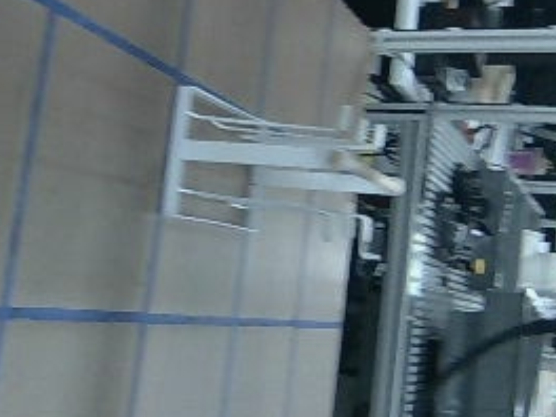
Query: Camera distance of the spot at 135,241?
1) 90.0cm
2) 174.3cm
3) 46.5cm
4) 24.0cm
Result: 1)
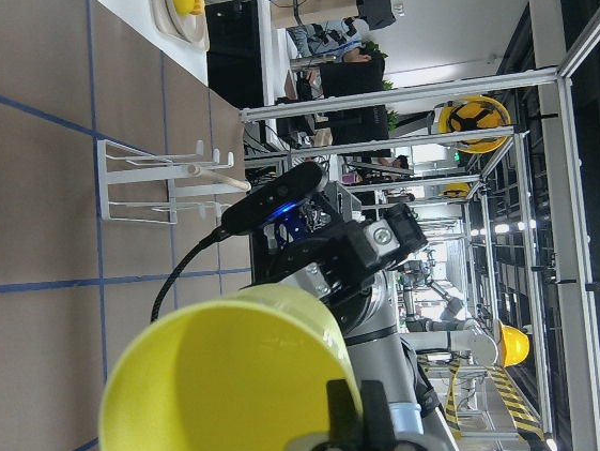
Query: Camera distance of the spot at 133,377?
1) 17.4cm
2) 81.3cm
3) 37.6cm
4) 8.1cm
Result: 1)
